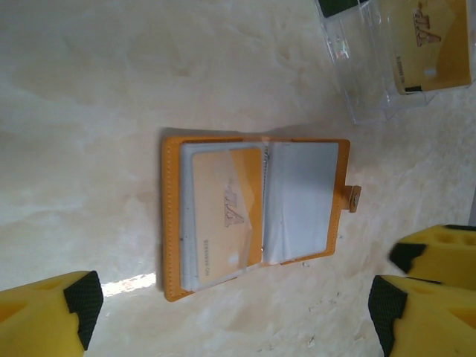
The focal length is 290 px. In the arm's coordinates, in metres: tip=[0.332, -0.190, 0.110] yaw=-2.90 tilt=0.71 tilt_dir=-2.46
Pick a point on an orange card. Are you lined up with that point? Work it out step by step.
Orange card: at (227, 216)
Where the gripper would land if lowered vertically: (132, 216)
Gap right in the picture ≈ 0.058 m
Gap up in the picture ≈ -0.007 m
Picture right, in the arm's axes = (cos(yaw), sin(yaw)) = (cos(-2.90), sin(-2.90)) = (-0.971, -0.239)
Picture up, in the arm's axes = (-sin(yaw), cos(yaw)) = (0.239, -0.971)
Move = gap right × picture right + gap up × picture up = 0.058 × (-0.971, -0.239) + (-0.007) × (0.239, -0.971) = (-0.058, -0.007) m
Target = tip + move = (0.332, -0.190) + (-0.058, -0.007) = (0.274, -0.197) m
Length of the move = √((-0.058)² + (-0.007)²) = 0.058 m
Lined up (within 0.02 m)? 0.058 ≥ 0.02, so no
